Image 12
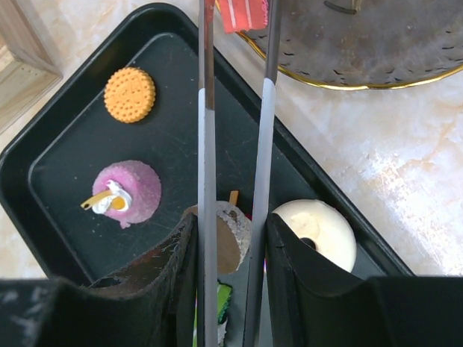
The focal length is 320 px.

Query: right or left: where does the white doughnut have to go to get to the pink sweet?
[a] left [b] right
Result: a
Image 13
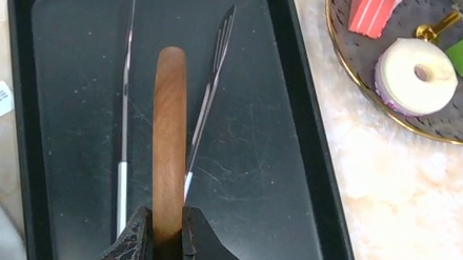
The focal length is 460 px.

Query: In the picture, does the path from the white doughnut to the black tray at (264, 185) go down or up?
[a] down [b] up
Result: a
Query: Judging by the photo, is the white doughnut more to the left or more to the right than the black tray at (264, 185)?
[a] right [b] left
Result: a
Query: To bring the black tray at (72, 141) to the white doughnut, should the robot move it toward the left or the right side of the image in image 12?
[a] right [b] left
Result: a
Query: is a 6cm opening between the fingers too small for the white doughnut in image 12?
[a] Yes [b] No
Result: b
